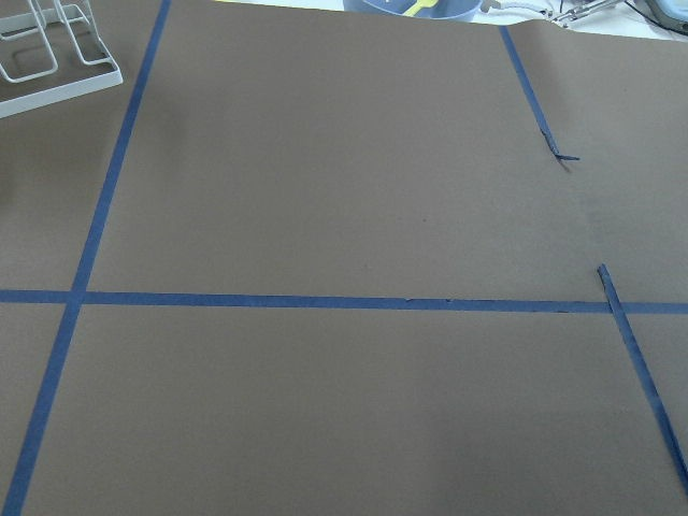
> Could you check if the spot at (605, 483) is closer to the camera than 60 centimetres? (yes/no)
Yes.
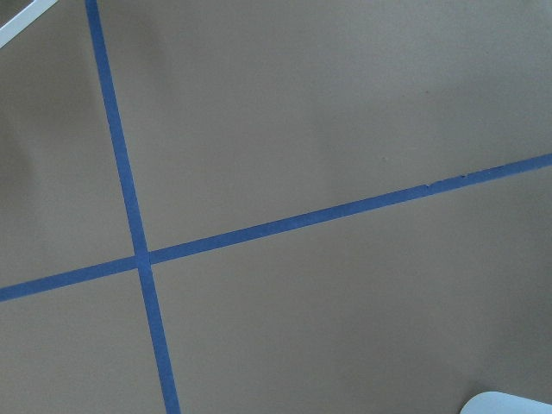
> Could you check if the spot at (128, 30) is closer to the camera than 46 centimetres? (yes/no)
Yes.
